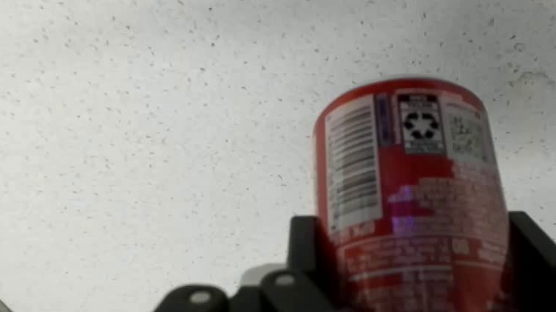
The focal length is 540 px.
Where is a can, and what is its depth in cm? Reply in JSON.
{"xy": [411, 199], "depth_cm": 13.7}
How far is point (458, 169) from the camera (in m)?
0.143
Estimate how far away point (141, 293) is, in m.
0.542
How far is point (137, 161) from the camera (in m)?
0.407
